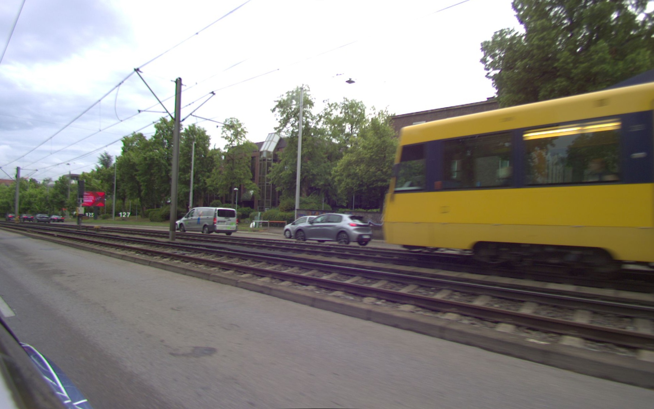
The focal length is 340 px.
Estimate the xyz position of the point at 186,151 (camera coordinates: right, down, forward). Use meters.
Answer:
(-18.53, -6.86, 46.39)

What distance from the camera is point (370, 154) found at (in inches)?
866

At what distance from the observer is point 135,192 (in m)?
56.3

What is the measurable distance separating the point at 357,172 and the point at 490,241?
651 inches

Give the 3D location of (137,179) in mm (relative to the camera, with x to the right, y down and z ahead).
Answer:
(-27992, -3458, 51531)

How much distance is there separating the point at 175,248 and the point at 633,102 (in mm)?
13826

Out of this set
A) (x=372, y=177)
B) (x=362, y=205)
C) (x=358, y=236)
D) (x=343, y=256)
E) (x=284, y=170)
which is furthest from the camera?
(x=362, y=205)

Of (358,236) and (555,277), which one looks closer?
(555,277)

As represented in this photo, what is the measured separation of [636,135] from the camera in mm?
7525

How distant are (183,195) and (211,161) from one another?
230 inches

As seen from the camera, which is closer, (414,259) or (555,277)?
(555,277)

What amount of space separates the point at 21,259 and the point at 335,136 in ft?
92.7

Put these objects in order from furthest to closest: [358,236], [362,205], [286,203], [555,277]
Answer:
[362,205] → [286,203] → [358,236] → [555,277]

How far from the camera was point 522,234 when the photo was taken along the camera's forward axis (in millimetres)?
6796

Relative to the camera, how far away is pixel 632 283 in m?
6.11

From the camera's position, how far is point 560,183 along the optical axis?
648 centimetres

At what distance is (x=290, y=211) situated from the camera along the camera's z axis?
1579 inches

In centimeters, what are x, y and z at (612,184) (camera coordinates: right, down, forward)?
(506, -32, 591)

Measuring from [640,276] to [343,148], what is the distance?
118 ft

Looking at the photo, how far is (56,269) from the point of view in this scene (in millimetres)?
9350

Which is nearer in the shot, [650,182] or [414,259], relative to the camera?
[650,182]

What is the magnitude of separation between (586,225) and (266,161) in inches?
1654

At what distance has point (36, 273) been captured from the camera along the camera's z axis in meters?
8.65
